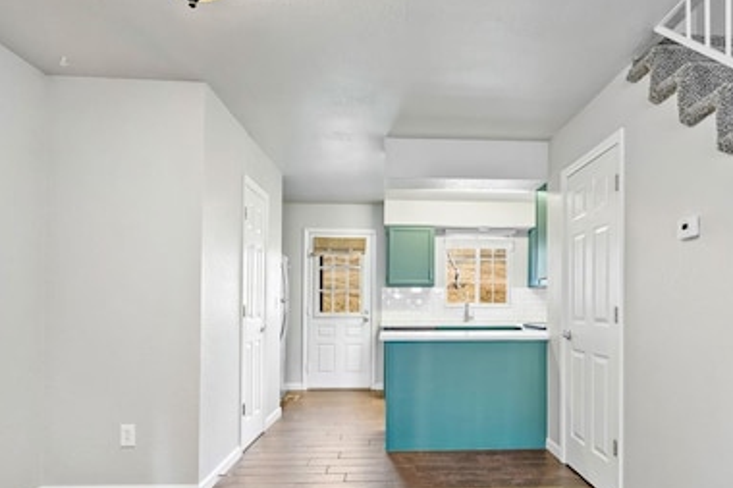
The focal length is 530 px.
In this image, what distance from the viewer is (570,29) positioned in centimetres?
250

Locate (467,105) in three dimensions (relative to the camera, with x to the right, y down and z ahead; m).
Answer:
(0.67, -0.88, 3.50)

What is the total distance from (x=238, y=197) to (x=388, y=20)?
1880 mm

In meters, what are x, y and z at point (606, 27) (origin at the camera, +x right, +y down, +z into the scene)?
(1.12, -0.98, 2.48)

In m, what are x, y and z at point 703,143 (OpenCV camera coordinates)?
(1.38, -0.40, 2.10)

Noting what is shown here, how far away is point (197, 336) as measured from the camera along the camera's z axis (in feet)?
10.2

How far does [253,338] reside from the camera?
14.0 ft

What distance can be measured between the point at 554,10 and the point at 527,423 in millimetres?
2834

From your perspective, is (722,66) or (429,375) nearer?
(722,66)

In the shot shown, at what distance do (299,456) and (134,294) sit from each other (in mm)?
1646

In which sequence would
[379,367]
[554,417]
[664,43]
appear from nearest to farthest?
1. [664,43]
2. [554,417]
3. [379,367]

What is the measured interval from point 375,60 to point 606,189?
59.2 inches

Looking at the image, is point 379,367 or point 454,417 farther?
point 379,367

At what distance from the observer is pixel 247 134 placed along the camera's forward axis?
421 cm

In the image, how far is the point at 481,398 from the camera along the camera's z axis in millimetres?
3858

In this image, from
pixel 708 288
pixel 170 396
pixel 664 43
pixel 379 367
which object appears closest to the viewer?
pixel 708 288

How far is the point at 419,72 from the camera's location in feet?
9.97

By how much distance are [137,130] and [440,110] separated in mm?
1840

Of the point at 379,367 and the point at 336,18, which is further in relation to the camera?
the point at 379,367

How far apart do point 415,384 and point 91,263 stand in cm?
226

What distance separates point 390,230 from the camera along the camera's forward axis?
6568 millimetres

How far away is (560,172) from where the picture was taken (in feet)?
12.6

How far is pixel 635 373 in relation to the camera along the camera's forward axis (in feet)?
8.34
